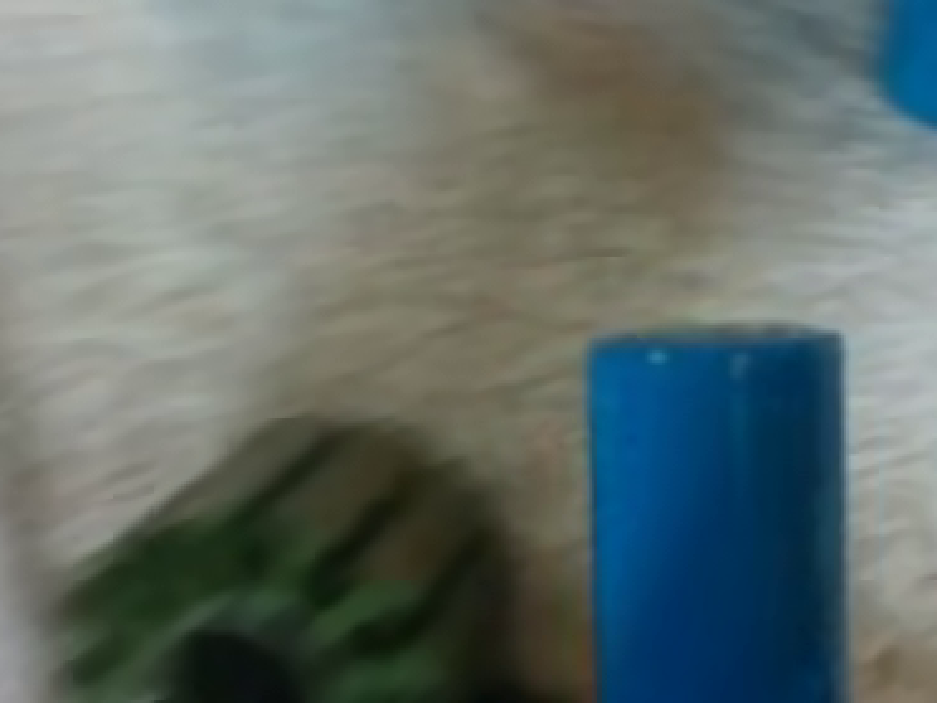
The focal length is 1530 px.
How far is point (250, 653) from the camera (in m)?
0.158
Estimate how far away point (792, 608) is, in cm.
8.6
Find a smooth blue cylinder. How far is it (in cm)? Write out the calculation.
Location: (719, 422)
Opposite edges: (601, 659), (845, 653)
Apparent size = sqrt((845 - 601)^2 + (659 - 653)^2) = 244 px
True size ≈ 1.4 cm
Depth = focal length * true size / apparent size = 1530 * 1.4 / 244 = 8.8 cm
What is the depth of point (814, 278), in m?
0.179
